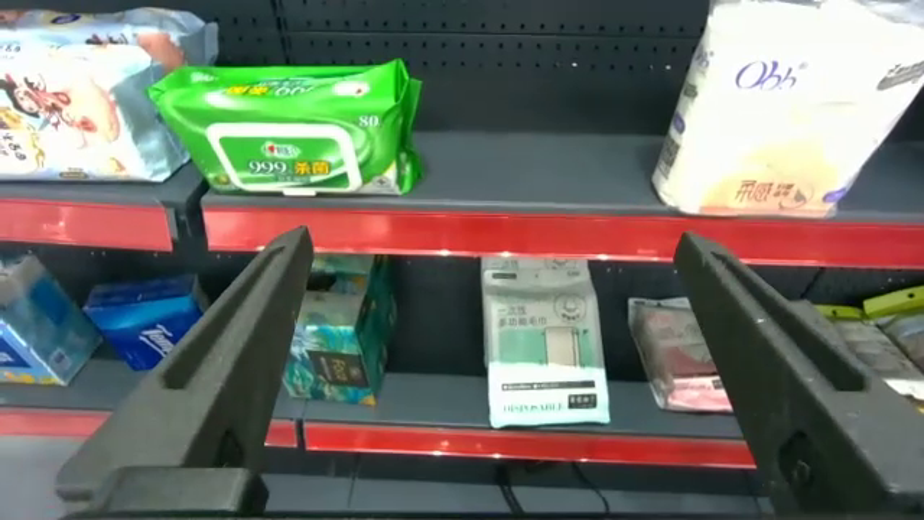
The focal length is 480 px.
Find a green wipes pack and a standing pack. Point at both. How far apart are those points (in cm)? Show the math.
Green wipes pack: pixel (296, 129), depth ≈ 36.4 cm
Standing pack: pixel (787, 100), depth ≈ 34.8 cm
Offset across the image ≈ 36.3 cm
Depth offset = 36.4 - 34.8 = 1.6 cm
Total distance = √(offset across the image² + depth offset²) = √(36.3² + 1.6²) = 36.3 cm
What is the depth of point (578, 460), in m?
0.69
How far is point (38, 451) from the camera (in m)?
0.85
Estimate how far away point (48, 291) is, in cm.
67.6
